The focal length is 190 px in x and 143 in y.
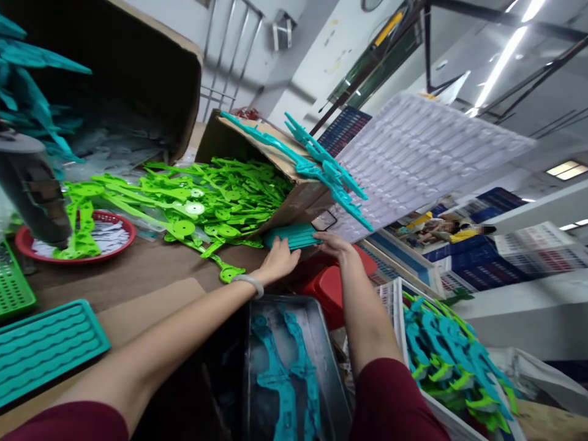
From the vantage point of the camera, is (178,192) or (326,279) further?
(326,279)

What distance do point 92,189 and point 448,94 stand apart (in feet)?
5.267

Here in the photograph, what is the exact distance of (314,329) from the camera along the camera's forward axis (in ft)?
2.260

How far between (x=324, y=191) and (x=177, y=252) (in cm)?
40.3

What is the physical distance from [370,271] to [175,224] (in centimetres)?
136.2

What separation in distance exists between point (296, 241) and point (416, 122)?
544 mm

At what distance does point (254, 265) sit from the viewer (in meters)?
0.483

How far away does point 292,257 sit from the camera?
0.411 m

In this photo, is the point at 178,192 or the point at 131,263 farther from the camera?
the point at 178,192

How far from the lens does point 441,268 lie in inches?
105.13

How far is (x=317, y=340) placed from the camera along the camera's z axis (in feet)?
2.159

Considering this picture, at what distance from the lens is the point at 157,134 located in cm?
54.3

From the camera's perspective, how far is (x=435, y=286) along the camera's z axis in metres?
1.938

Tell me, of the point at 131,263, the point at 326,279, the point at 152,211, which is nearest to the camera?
the point at 131,263

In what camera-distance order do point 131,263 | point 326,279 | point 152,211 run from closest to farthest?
point 131,263 < point 152,211 < point 326,279

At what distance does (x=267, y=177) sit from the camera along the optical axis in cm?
61.8

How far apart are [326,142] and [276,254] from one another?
6.089 ft

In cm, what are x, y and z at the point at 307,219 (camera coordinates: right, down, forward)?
(4.2, -0.4, 67.1)

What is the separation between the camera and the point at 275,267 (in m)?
0.360

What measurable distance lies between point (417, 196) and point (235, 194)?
0.524 meters

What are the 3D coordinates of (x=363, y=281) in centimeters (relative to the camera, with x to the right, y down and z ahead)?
(14.7, 17.5, 43.4)

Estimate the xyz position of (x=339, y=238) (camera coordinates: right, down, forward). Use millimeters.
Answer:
(116, 64, 529)
